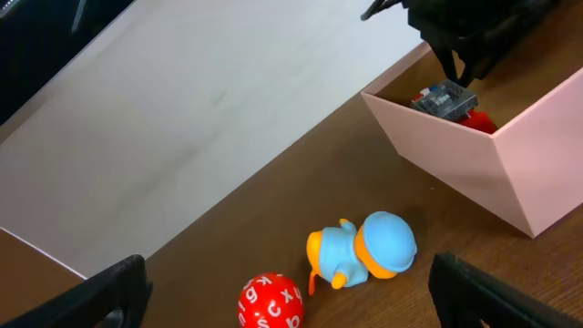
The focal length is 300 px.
Prompt: To widen the gap from the red ball, which vertical direction should the gripper move in the picture?
Response: Up

Prompt: is the blue-orange duck toy left of your jaws? Return a boolean.
Response: False

Prompt: Is the claw right of the red ball? Return a boolean.
Response: True

